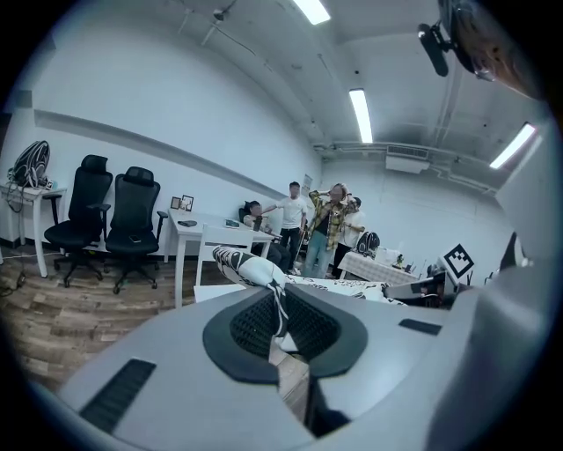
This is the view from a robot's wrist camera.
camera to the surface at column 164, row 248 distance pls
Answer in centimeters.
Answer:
approx. 120.1 cm
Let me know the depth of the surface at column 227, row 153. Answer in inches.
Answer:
approx. 55.7 in
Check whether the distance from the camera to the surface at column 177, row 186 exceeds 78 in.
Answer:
nope
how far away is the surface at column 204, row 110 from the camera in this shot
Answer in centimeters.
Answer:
approx. 107.5 cm
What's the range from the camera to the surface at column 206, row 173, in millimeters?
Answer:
approx. 1334 mm
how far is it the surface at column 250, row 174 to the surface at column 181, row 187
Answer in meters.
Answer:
approx. 0.856 m
